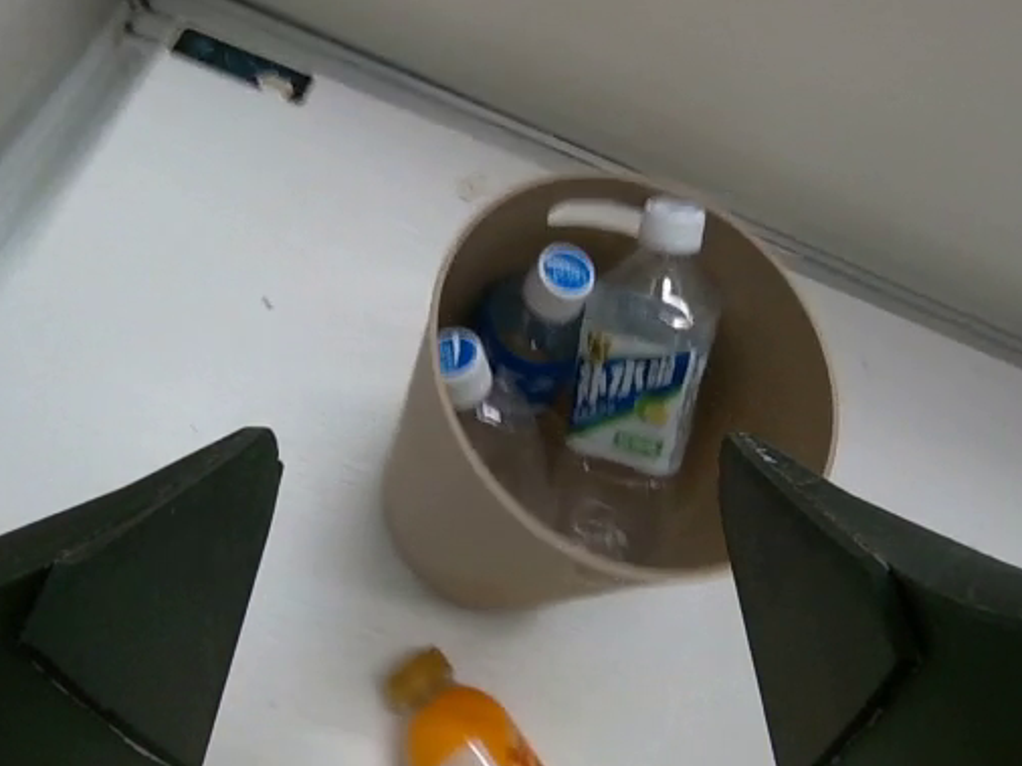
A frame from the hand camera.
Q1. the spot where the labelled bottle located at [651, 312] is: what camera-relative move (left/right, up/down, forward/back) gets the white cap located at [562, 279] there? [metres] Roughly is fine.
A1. 0.04m to the right, then 0.02m down, then 0.00m back

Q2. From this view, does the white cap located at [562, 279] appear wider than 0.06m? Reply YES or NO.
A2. NO

